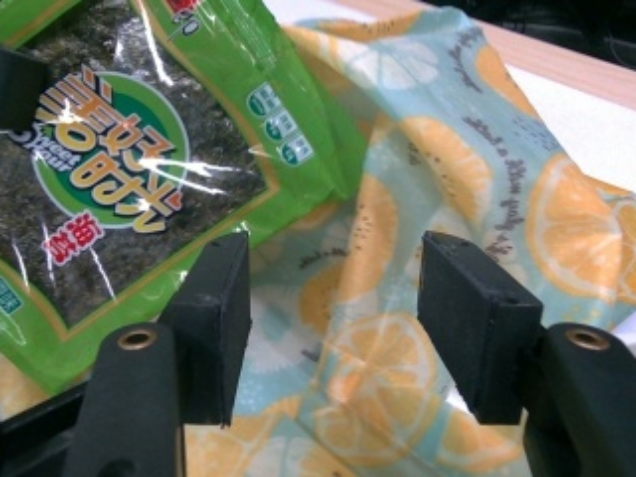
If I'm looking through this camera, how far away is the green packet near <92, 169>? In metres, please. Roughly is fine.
0.14 metres
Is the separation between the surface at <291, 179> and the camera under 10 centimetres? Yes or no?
no
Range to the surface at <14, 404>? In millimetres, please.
163 millimetres
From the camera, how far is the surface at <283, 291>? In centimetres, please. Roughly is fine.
22 centimetres
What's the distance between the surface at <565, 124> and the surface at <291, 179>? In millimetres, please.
235 millimetres
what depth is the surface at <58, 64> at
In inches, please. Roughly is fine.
5 inches
